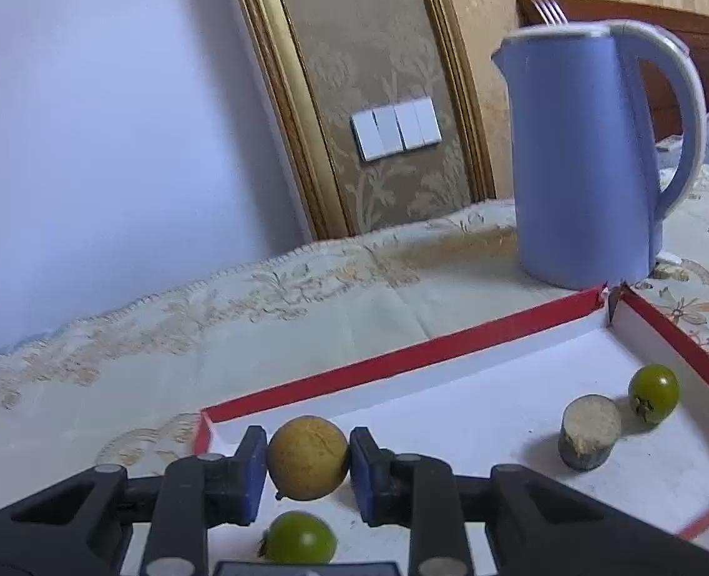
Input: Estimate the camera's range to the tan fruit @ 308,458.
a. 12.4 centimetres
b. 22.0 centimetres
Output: a. 12.4 centimetres
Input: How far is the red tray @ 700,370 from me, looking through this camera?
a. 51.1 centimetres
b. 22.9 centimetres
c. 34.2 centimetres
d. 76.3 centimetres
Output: b. 22.9 centimetres
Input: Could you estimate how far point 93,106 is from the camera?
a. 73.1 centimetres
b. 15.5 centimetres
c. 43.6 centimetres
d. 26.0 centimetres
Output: a. 73.1 centimetres
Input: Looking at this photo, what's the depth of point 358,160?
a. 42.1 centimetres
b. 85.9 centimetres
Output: b. 85.9 centimetres
